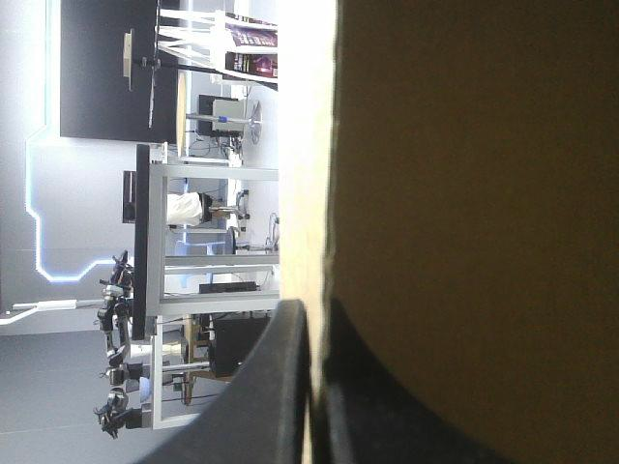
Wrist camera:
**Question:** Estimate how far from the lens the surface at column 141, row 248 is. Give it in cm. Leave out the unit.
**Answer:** 176.6

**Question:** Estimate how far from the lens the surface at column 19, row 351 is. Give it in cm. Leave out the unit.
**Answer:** 412.3

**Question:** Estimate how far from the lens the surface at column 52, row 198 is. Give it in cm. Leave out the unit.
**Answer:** 463.0

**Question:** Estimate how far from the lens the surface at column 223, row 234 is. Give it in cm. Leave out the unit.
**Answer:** 477.0

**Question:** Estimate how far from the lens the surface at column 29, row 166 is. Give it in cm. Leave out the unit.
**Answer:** 454.7

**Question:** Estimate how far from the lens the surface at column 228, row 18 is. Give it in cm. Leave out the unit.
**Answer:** 249.0

